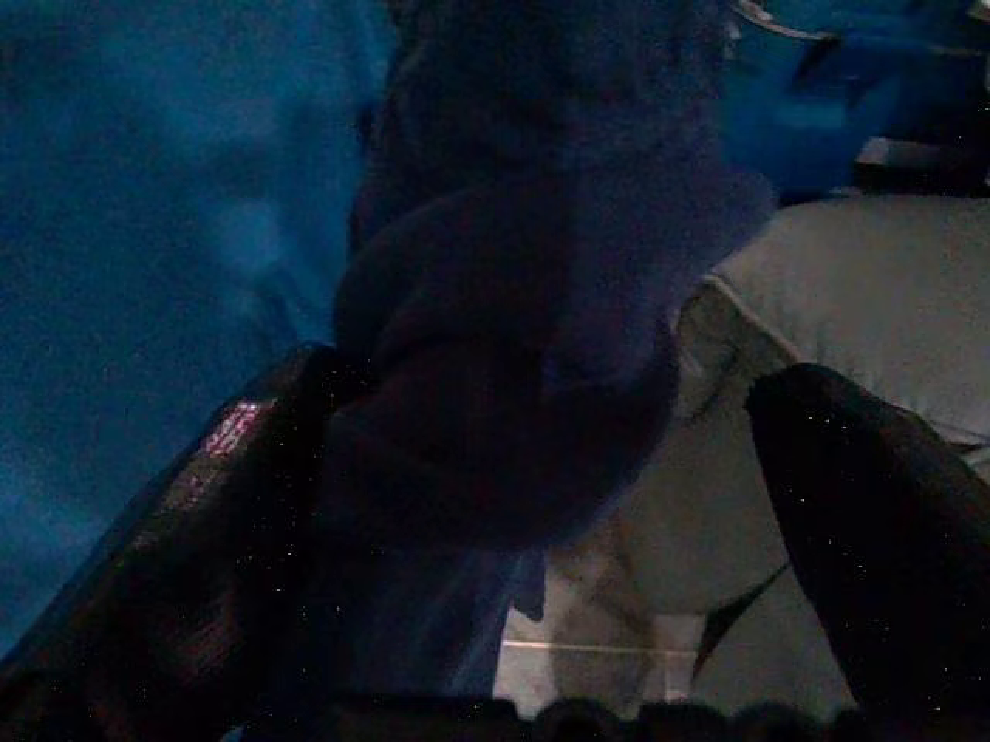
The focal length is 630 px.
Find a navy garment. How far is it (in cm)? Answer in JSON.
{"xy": [551, 200], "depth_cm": 7.7}
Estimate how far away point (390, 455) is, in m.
0.08
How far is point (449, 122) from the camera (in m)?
0.08
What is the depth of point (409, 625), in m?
0.08
